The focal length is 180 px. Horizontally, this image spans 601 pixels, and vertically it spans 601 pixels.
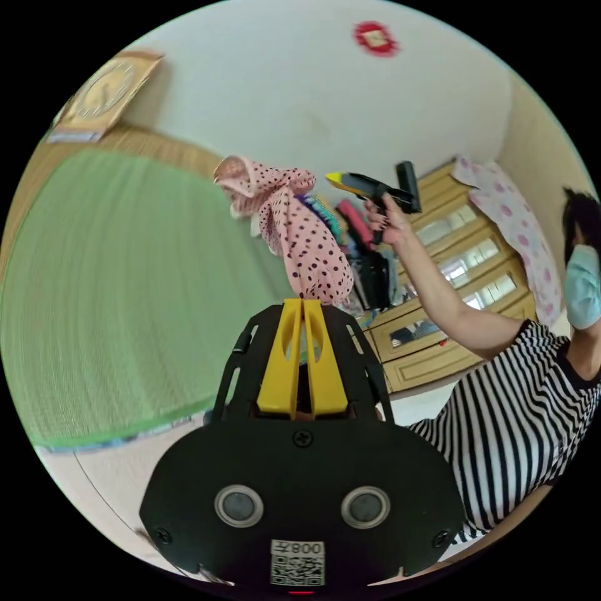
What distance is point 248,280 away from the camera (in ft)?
1.383

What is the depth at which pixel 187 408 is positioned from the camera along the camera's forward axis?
0.206 meters

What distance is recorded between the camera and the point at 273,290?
1.523ft

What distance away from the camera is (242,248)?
436 millimetres

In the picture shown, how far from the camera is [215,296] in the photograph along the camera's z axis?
321 millimetres
